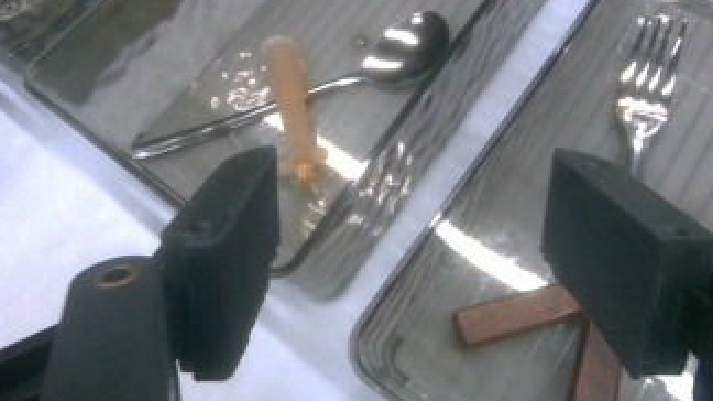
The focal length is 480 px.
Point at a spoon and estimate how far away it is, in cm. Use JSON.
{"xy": [403, 58], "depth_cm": 24.5}
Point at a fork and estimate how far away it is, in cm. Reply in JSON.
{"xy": [650, 73], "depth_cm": 24.6}
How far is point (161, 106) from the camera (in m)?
0.275
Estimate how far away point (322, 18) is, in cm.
29.0
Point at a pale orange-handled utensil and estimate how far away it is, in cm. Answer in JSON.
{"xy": [306, 155], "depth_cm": 23.7}
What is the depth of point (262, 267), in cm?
8.7
